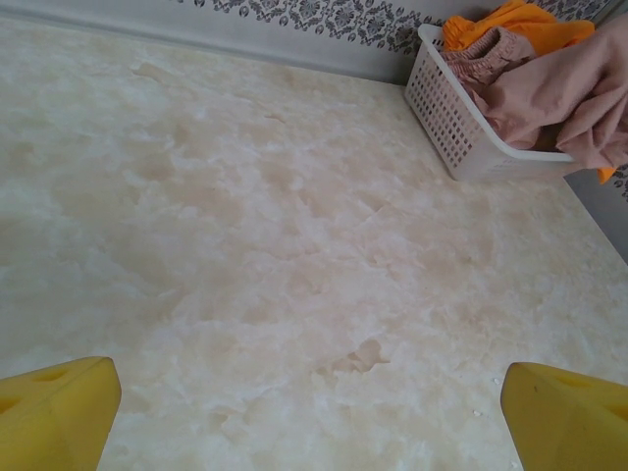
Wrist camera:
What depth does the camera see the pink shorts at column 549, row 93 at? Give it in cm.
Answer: 50.3 cm
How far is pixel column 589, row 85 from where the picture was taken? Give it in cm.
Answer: 48.7 cm
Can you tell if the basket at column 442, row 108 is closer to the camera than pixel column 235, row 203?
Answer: nope
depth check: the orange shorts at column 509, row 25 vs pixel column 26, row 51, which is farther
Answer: the orange shorts at column 509, row 25
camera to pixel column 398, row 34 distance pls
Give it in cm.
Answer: 62.7 cm
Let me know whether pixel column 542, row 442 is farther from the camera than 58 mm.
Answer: yep
